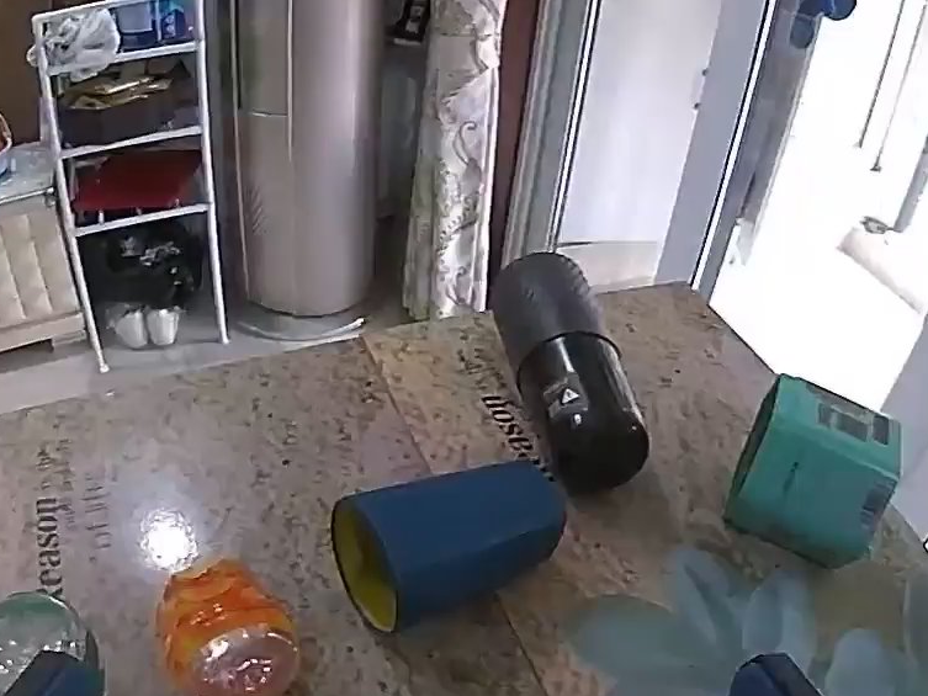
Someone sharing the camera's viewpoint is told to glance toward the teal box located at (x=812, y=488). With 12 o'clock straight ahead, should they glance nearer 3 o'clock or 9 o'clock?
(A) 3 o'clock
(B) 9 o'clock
A

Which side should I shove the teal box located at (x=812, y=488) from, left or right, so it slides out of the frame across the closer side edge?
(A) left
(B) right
A

